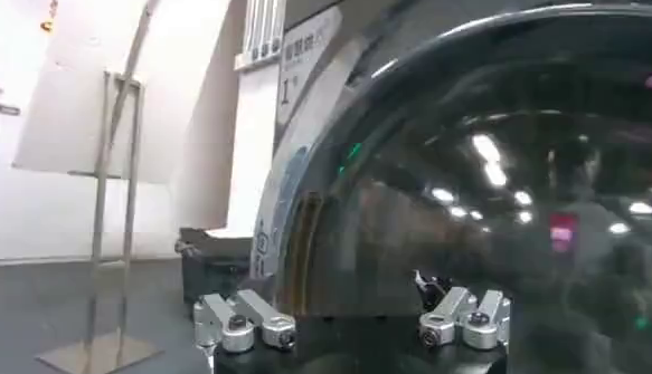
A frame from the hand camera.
Guess how far the spot at (156, 38) is from the lens.
A: 0.86 m B: 1.43 m
B
How far is the spot at (175, 118) from where the picture was taken?
A: 3.60 m B: 1.64 m
B
distance from camera to the spot at (202, 41)?
A: 5.03 m B: 8.91 m C: 2.84 m D: 1.61 m
D
Depth estimate for the spot at (100, 102), please.
A: 0.88 m B: 1.34 m C: 0.58 m
B
Quick one: the spot at (328, 40) nearer the lens than the spot at (157, 115)?
A: Yes B: No
A
Estimate the distance from the camera to the spot at (249, 63).
A: 3.24 m B: 2.08 m
B
